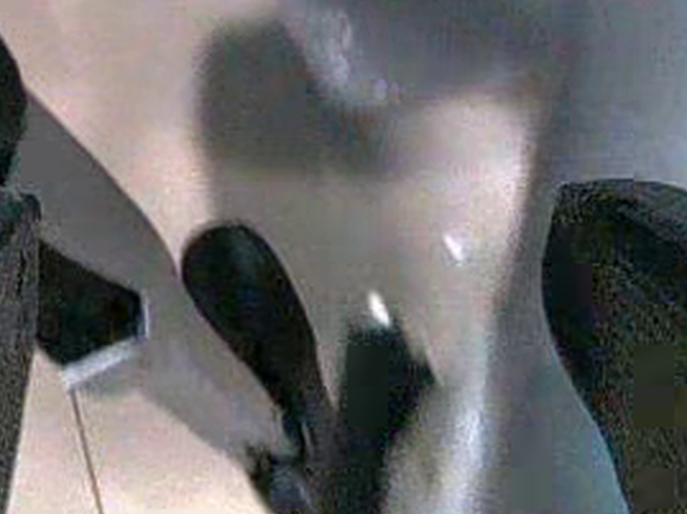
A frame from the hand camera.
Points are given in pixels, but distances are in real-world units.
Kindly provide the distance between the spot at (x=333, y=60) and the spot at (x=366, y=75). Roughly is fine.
2cm
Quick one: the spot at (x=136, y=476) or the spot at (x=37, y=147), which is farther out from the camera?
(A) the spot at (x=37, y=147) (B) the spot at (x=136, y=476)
(B)
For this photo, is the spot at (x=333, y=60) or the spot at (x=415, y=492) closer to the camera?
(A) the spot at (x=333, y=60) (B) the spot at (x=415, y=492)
(B)
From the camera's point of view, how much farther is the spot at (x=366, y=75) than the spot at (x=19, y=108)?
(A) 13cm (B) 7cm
(A)
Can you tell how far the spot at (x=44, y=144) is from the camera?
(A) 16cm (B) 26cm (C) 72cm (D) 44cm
(D)
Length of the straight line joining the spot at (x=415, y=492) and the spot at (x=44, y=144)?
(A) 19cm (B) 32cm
(B)
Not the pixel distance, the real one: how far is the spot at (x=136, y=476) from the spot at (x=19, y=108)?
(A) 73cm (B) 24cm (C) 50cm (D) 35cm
(D)
